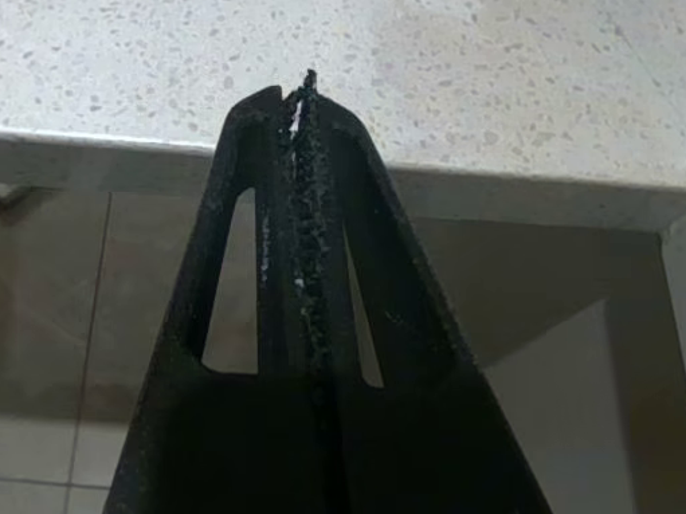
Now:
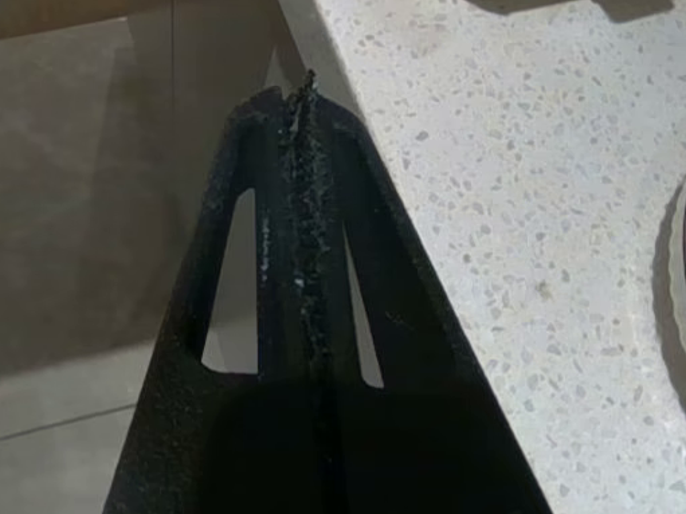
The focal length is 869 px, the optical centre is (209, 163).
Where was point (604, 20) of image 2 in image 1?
out of view
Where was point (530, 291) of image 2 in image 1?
out of view
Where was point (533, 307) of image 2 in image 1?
out of view
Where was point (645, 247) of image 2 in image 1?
out of view
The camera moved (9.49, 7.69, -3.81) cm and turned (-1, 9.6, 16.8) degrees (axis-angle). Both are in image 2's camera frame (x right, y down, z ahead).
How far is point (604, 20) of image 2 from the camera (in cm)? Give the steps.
In image 1: out of view, so can't triangulate
Estimated depth ~ 33.9 cm
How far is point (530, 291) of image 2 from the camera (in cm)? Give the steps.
In image 1: out of view, so can't triangulate
Estimated depth ~ 28.1 cm
